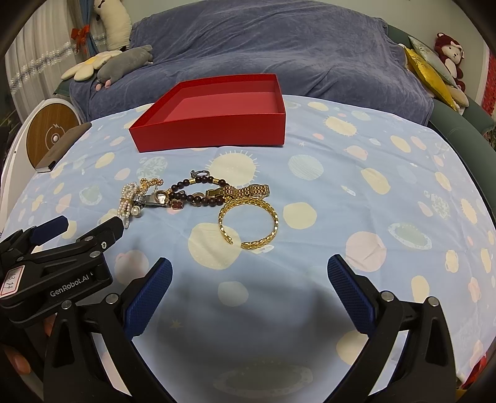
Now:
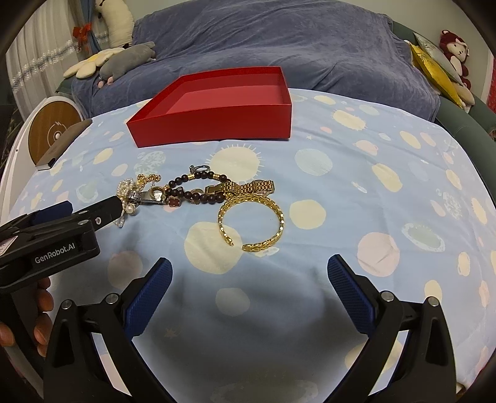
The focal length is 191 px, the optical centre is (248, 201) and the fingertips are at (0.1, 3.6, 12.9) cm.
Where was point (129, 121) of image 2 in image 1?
[131, 128]
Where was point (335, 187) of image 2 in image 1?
[325, 191]
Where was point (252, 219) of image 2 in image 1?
[250, 220]
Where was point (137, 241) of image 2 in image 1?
[142, 241]
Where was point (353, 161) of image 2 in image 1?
[343, 166]
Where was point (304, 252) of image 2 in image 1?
[297, 250]
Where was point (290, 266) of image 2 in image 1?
[284, 262]
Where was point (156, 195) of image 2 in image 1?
[160, 198]
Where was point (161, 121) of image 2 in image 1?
[162, 128]
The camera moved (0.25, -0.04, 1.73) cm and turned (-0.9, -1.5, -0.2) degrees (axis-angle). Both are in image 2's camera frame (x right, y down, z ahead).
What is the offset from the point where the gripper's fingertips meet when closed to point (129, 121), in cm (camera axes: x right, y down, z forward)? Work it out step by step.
Same point in image 1: (131, 128)
Lens distortion: too large to triangulate
Depth by eye ≈ 23.2 cm
Right of the camera ≈ -18.2 cm
Down from the camera ≈ -12.2 cm
Offset = (right, down, depth) − fingertips = (-18.2, -12.2, 23.2) − (0.1, 3.6, 12.9) = (-18.3, -15.8, 10.3) cm
Would closing now pinch that exact spot? no
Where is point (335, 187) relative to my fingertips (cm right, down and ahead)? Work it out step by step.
Same point in image 1: (325, 191)
Lens distortion: small
Without the rotation = (325, 191) rotated by (0.9, 1.5, 0.2) degrees = (331, 188)
Disparity in x = 331 − 335 = -4 px, too small to triangulate
Depth by eye ≈ 18.8 cm
Right of the camera ≈ 9.2 cm
Down from the camera ≈ -1.5 cm
Offset = (right, down, depth) − fingertips = (9.2, -1.5, 18.8) − (0.1, 3.6, 12.9) = (9.1, -5.1, 5.9) cm
Would closing now pinch that exact spot? no
